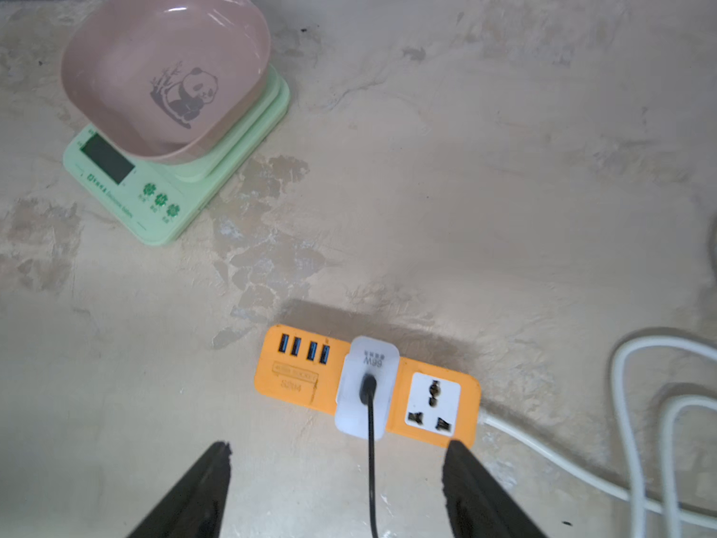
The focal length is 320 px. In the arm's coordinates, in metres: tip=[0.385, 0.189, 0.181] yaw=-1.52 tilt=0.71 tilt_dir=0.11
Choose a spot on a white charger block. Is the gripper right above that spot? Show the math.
White charger block: pixel (372, 357)
Spot straight below the gripper: (346, 415)
Gap right in the picture ≈ 0.016 m
Gap up in the picture ≈ 0.032 m
Picture right, in the arm's axes = (cos(yaw), sin(yaw)) = (cos(-1.52), sin(-1.52)) = (0.051, -0.999)
Picture up, in the arm's axes = (-sin(yaw), cos(yaw)) = (0.999, 0.051)
Move = gap right · picture right + gap up · picture up = 0.016 · (0.051, -0.999) + 0.032 · (0.999, 0.051) = (0.033, -0.014) m
Target = tip + move = (0.385, 0.189) + (0.033, -0.014) = (0.418, 0.175) m
Length of the move = √(0.033² + (-0.014)²) = 0.036 m
Lined up (within 0.02 m)? 0.036 ≥ 0.02, so no
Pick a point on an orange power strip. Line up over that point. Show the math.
Orange power strip: pixel (299, 366)
Spot straight below the gripper: (346, 415)
Gap right in the picture ≈ -0.036 m
Gap up in the picture ≈ 0.027 m
Picture right, in the arm's axes = (cos(yaw), sin(yaw)) = (cos(-1.52), sin(-1.52)) = (0.051, -0.999)
Picture up, in the arm's axes = (-sin(yaw), cos(yaw)) = (0.999, 0.051)
Move = gap right · picture right + gap up · picture up = -0.036 · (0.051, -0.999) + 0.027 · (0.999, 0.051) = (0.025, 0.037) m
Target = tip + move = (0.385, 0.189) + (0.025, 0.037) = (0.410, 0.226) m
Length of the move = √(0.025² + 0.037²) = 0.045 m
Lined up before the move (within 0.02 m)? 0.045 ≥ 0.02, so no
